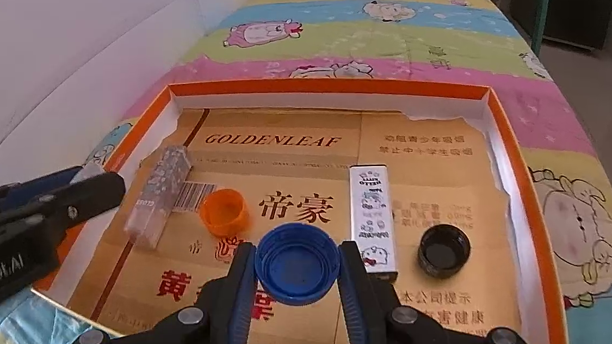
Question: The blue cap — how wide is it in reality, in m? Number only.
Answer: 0.030

Question: Estimate the camera's range to the blue cap. [m] Number only.
Answer: 0.120

